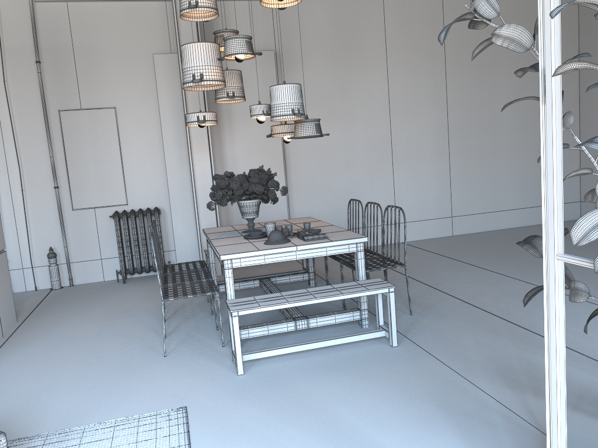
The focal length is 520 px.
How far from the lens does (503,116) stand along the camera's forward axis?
27.9 ft

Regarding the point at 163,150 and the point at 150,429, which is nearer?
the point at 150,429

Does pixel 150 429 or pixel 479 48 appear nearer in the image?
pixel 479 48

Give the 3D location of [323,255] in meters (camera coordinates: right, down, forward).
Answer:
(0.20, 0.26, 4.27)

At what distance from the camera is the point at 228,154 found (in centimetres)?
728

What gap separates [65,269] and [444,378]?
5.55m

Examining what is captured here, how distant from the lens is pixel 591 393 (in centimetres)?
302

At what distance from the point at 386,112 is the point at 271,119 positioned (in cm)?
391

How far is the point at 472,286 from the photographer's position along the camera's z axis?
17.8ft

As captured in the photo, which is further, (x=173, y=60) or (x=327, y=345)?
(x=173, y=60)

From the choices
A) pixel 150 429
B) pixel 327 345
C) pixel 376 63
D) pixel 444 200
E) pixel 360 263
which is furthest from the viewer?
pixel 444 200

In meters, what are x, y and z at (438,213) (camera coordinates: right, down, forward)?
(2.26, -0.18, 8.39)

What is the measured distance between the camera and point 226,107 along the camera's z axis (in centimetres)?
720

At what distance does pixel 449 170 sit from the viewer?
8.37 metres

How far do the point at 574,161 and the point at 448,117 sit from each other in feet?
8.42

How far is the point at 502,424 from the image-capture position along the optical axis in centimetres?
277

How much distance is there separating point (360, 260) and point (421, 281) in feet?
5.63

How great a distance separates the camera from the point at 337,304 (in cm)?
519

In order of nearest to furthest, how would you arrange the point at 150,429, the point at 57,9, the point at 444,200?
1. the point at 150,429
2. the point at 57,9
3. the point at 444,200

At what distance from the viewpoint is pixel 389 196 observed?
8147mm

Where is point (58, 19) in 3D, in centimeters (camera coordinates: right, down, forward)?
(-312, -265, 671)

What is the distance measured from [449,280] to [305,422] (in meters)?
3.29

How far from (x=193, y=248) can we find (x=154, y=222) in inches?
87.5
